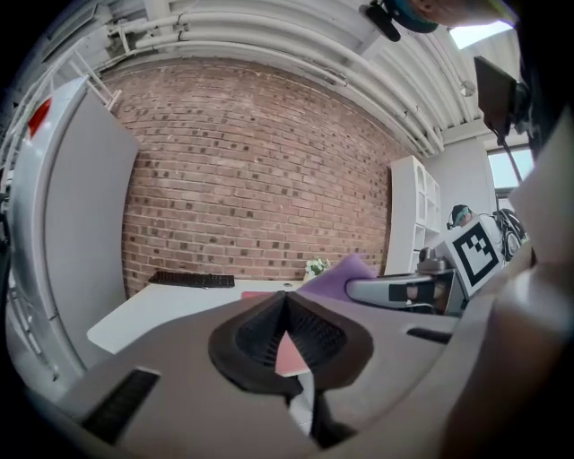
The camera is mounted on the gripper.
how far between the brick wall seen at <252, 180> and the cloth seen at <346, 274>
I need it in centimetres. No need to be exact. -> 78
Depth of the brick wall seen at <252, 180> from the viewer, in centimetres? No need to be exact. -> 80
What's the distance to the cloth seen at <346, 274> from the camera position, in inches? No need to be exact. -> 7
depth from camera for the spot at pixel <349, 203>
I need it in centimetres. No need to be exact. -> 105
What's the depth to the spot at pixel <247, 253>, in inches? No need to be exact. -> 32
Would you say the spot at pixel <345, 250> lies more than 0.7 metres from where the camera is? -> yes
